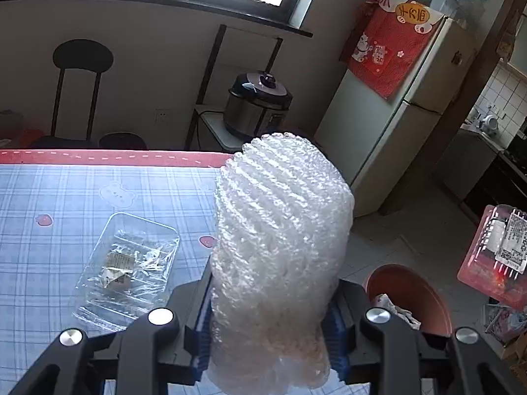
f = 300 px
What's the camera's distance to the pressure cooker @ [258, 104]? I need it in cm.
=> about 124.6 cm
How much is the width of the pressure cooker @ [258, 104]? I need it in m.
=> about 0.261 m
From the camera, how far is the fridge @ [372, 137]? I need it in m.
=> about 1.587 m
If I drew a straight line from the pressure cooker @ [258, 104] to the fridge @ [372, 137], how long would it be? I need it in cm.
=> about 70.8 cm
